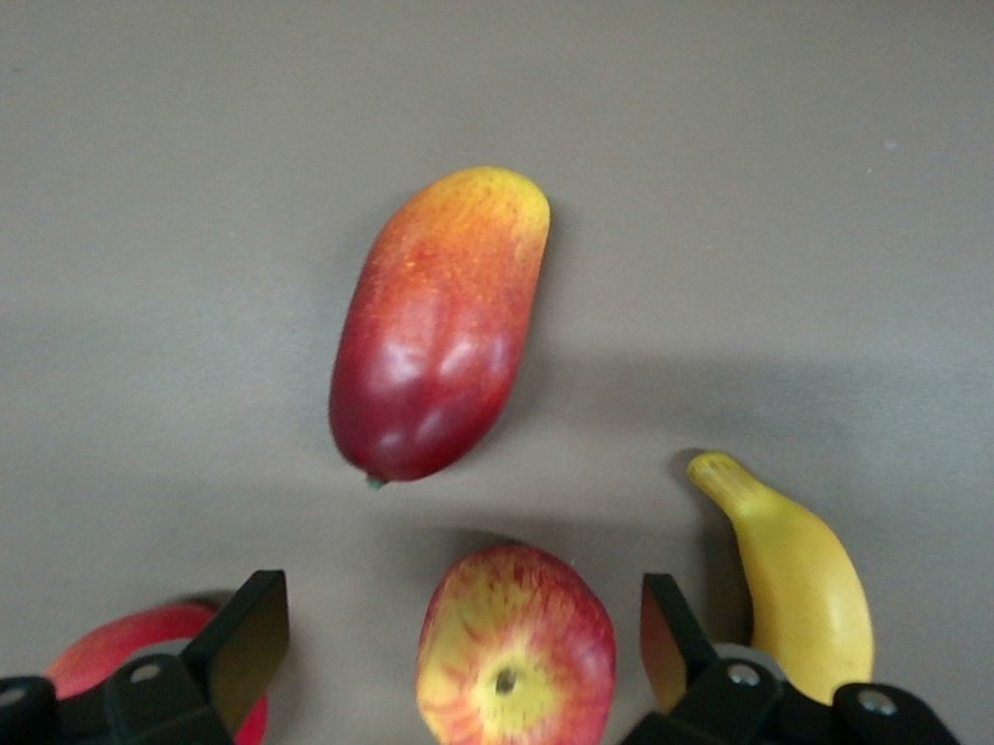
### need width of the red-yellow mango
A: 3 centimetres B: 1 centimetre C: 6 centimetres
C

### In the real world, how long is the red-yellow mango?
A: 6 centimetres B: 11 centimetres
B

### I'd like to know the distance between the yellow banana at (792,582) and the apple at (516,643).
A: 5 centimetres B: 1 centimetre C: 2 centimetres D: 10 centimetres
D

